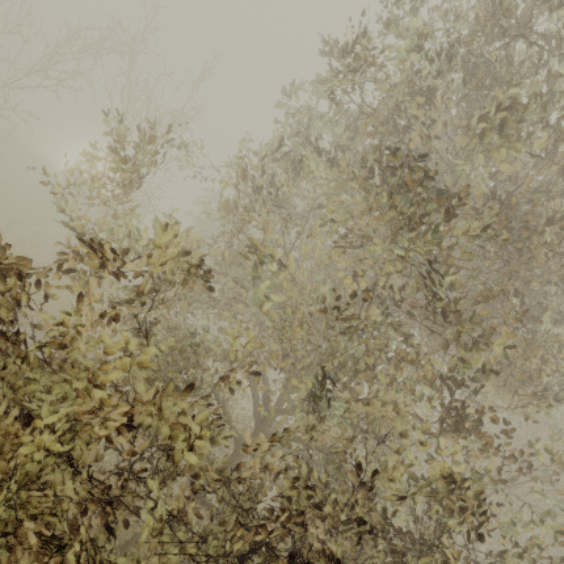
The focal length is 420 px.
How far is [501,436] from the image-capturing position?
9189mm

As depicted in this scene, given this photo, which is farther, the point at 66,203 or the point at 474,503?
the point at 66,203

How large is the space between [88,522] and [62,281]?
1692 cm

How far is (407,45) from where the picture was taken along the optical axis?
15.9ft

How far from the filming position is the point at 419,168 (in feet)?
13.0

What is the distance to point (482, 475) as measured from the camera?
13.3 feet

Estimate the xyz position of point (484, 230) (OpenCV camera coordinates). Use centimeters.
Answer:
(164, -40, 352)

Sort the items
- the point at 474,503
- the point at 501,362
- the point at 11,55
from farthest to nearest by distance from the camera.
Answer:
the point at 11,55 → the point at 501,362 → the point at 474,503

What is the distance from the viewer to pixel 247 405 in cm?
2435

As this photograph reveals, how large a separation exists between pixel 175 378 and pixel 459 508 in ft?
14.4

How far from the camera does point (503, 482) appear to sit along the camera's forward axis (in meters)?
4.10

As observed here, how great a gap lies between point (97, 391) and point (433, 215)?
3.48 m

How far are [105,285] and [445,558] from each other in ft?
66.6

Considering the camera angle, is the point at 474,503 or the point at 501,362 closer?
the point at 474,503

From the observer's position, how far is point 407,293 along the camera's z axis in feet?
26.3

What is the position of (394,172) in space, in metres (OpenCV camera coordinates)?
(1.21, -1.15, 4.75)

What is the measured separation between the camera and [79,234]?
5.47m

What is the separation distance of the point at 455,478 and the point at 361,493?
1.51m

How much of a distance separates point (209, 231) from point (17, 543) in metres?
18.7

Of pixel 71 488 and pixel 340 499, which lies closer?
pixel 71 488

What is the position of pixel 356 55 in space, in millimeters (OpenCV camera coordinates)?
(821, -2480, 5063)

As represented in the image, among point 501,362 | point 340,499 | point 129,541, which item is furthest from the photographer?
point 129,541
